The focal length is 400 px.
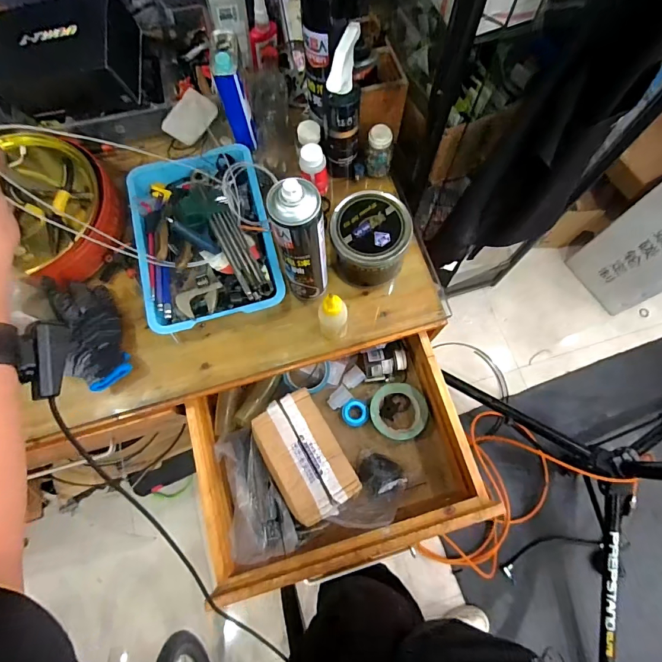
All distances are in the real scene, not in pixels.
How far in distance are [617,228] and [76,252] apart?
1.504 m

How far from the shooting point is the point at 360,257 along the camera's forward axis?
60.5 cm

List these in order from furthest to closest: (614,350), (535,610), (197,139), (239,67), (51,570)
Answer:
(614,350)
(51,570)
(535,610)
(197,139)
(239,67)

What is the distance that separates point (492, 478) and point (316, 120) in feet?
3.647

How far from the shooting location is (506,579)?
1.239 meters

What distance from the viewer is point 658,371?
136.9 centimetres

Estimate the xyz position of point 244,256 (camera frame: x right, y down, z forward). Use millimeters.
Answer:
(-141, -121, 653)

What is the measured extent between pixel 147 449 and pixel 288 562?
56.5 cm

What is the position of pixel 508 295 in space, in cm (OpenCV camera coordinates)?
(67.2, -13.4, 151.5)

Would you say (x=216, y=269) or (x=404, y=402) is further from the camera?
(x=404, y=402)

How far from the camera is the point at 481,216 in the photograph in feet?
2.567

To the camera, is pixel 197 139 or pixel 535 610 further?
pixel 535 610

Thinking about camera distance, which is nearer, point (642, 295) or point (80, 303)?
point (80, 303)

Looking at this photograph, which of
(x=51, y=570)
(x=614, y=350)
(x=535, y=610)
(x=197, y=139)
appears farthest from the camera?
(x=614, y=350)

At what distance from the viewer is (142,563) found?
1.390 m

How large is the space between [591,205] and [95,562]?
2.060 metres

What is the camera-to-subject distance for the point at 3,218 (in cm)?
35.1

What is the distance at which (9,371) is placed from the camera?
1.092ft

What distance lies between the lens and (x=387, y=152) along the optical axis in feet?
2.314

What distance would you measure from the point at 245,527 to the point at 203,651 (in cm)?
77.1

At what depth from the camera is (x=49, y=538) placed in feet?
4.312

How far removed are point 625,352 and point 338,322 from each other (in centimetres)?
135.1

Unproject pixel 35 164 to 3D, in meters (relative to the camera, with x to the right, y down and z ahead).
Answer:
(-0.642, -0.361, 0.870)
